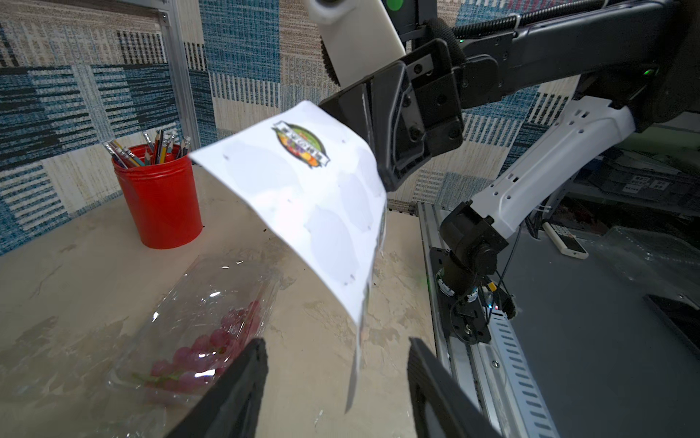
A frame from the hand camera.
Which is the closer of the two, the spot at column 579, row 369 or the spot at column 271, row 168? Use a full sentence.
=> In the depth comparison of the spot at column 579, row 369 and the spot at column 271, row 168, the closer one is the spot at column 271, row 168.
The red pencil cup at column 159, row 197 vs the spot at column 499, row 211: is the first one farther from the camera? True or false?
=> true
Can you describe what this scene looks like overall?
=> A light, worn-looking tabletop holds a clear container of red grapes and a red cup full of pencils or brushes, with a patterned backdrop behind. A black and white robot arm reaches in from the right, and a curved white sheet with a colorful logo is in front of its end. Two dark gripper fingers show at the bottom edge.
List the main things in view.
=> Robot arms, white sheet with a logo, clear container of grapes, red cup of pencils, gripper fingers
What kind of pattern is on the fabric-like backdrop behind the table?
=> Patchwork of blue, cream and tan with fine stripes
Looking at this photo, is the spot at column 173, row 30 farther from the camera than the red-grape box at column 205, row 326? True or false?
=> true
